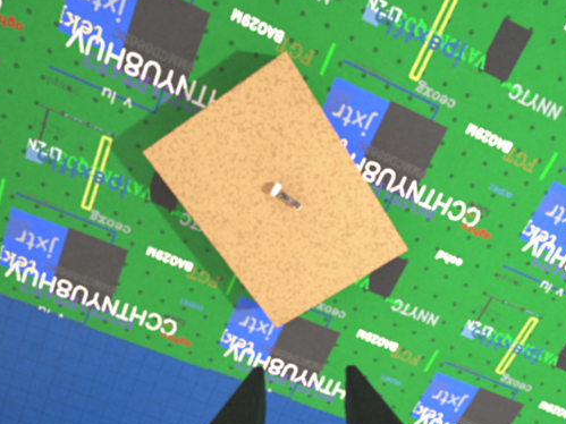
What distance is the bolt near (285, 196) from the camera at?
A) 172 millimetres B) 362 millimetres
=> B
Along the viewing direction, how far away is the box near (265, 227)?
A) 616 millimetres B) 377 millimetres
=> B
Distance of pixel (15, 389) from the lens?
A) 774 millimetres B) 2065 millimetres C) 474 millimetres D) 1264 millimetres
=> D
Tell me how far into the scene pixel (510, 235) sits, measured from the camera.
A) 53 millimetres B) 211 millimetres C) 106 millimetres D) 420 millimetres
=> D
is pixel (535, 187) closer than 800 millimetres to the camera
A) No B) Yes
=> B
